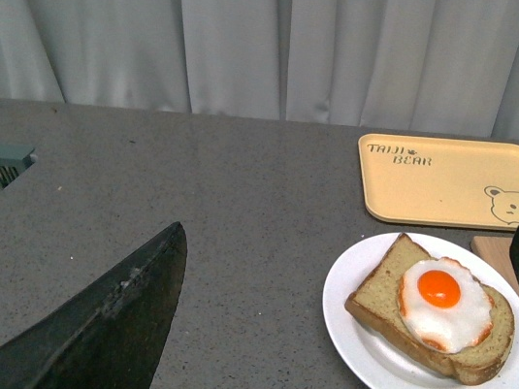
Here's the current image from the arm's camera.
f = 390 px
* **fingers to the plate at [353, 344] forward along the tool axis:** 13.8 centimetres
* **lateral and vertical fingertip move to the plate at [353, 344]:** 2.9 centimetres right, 24.1 centimetres down
